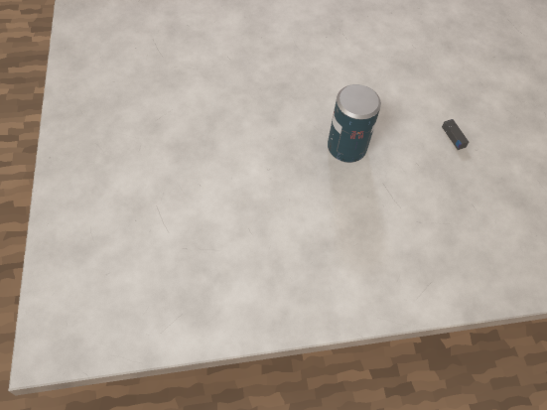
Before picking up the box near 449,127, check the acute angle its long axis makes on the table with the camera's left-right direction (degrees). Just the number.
68
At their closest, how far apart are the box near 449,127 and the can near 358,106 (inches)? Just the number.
5.5
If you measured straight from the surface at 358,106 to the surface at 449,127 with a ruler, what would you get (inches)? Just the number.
8.2
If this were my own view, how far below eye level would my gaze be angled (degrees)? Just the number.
61
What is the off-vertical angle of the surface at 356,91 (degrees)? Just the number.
90
